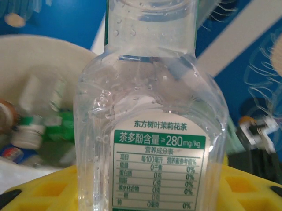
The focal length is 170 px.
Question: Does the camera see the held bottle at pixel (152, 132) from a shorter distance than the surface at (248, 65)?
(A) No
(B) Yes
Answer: B

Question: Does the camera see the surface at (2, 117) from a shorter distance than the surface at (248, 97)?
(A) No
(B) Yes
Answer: B

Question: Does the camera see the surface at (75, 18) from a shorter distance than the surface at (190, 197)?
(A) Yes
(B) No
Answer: B

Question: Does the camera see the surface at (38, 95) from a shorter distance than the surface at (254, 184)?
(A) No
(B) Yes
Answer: A

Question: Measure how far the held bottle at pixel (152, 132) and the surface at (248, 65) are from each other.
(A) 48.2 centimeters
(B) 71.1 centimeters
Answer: B

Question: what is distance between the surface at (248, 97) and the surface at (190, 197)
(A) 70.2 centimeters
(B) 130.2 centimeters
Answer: A

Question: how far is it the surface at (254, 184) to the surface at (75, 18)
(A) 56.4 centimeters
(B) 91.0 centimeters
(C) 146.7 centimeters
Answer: A

